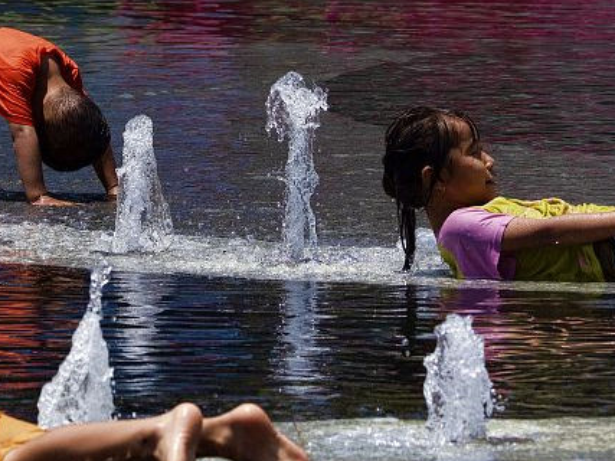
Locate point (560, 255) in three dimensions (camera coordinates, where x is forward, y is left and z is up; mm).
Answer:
(12634, -670, -67)

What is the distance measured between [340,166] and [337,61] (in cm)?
512

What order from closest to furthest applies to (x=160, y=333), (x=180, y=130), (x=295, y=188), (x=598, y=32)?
(x=160, y=333), (x=295, y=188), (x=180, y=130), (x=598, y=32)

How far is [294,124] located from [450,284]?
8.03 ft

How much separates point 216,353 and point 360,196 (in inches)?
170

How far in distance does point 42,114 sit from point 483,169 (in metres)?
2.79

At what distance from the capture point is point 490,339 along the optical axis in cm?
1120

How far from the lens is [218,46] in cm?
2245

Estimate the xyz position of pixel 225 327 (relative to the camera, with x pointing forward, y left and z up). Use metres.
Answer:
(11.58, 0.20, -0.24)

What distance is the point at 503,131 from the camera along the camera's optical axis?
700 inches

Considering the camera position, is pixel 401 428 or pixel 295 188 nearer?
pixel 401 428

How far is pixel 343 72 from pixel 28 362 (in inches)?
395

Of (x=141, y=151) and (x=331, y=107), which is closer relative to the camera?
(x=141, y=151)

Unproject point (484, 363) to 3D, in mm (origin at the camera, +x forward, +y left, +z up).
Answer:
(10415, -386, -290)

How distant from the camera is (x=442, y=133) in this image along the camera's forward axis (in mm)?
12726

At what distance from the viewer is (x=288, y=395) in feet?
33.6

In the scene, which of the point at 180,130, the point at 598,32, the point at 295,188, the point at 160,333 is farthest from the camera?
the point at 598,32

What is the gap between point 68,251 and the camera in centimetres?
1370

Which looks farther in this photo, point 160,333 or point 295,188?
point 295,188

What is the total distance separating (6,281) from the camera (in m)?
12.8

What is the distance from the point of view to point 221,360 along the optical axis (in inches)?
429

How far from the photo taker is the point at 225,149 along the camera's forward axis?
56.0 ft

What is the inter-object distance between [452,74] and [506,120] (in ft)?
7.72
